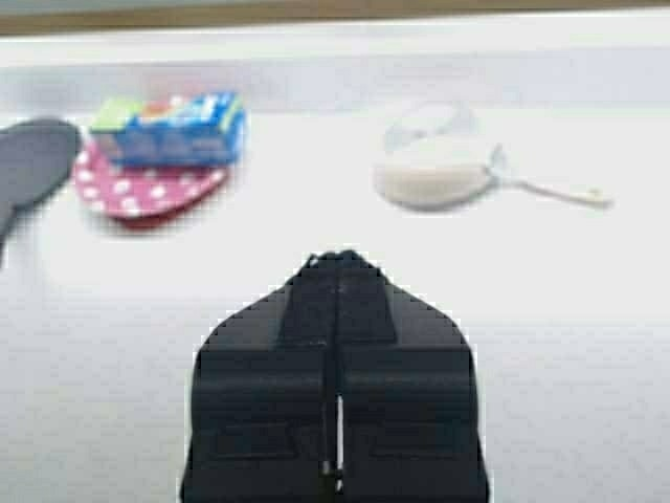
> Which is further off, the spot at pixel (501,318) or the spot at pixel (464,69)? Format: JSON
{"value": "spot at pixel (464,69)"}
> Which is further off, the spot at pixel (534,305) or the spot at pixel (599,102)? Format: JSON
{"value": "spot at pixel (599,102)"}
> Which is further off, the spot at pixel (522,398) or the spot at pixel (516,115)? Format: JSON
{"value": "spot at pixel (516,115)"}
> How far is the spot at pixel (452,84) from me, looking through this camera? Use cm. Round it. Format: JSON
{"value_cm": 76}
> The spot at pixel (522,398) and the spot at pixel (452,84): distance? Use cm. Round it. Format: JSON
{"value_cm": 37}
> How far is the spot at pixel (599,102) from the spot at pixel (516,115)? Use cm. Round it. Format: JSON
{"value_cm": 9}
